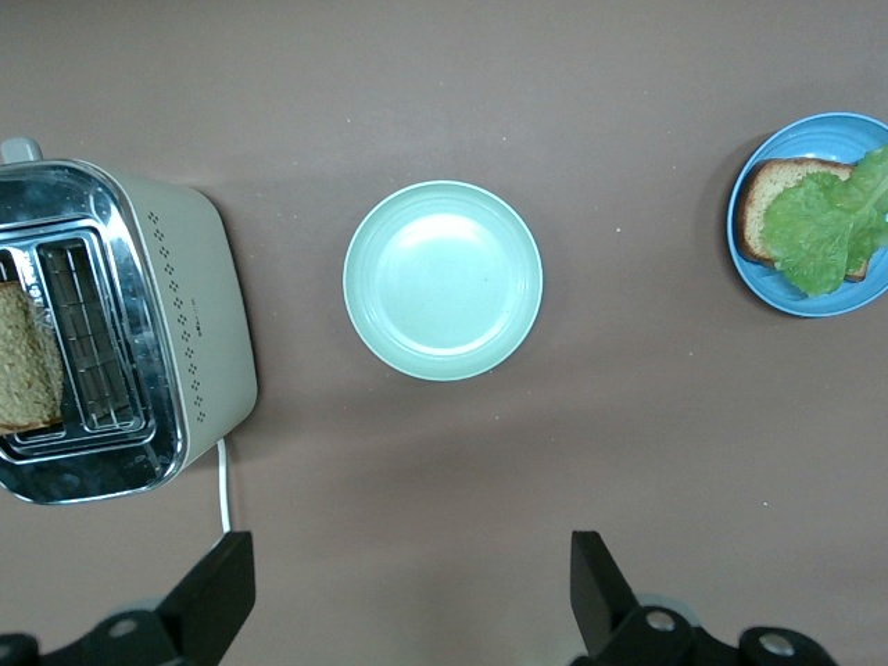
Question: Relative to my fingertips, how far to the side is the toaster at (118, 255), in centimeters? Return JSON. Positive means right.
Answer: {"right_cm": -22.2}

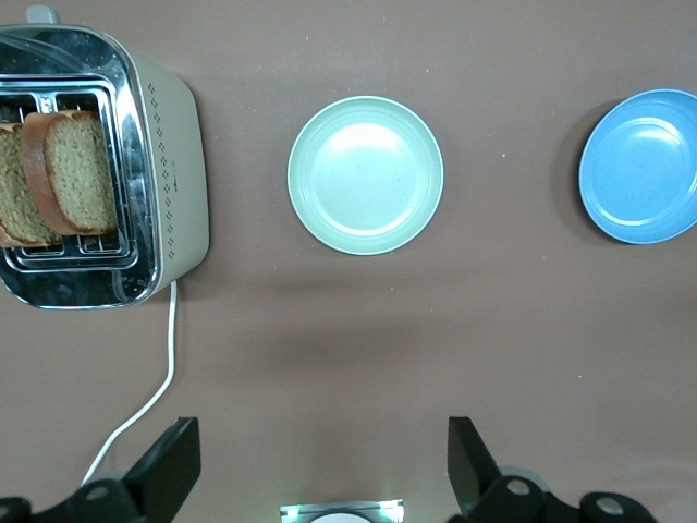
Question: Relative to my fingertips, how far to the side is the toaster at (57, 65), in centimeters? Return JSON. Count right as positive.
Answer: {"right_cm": -23.8}

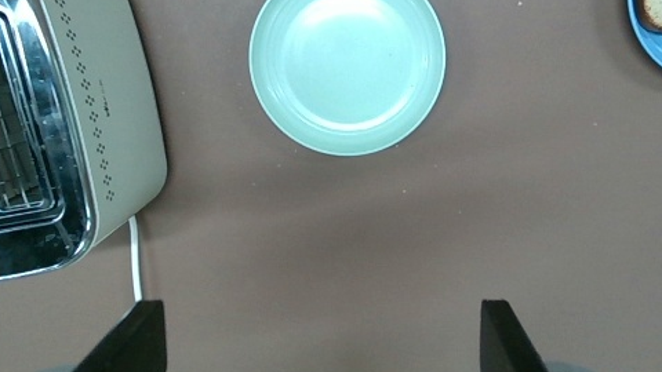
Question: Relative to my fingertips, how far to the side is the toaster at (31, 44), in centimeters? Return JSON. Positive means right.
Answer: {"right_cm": -22.6}

